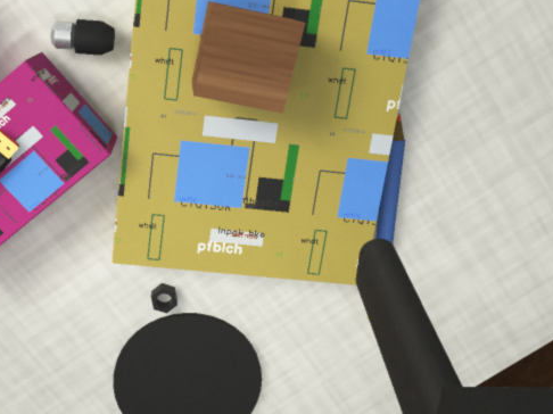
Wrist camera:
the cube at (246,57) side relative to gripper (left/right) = right
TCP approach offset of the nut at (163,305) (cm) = 20.4
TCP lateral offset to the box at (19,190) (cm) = 9.3 to the left
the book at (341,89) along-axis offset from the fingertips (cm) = 21.5
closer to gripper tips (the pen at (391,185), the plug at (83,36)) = plug
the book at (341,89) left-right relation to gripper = right
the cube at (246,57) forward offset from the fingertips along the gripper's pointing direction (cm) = 17.0
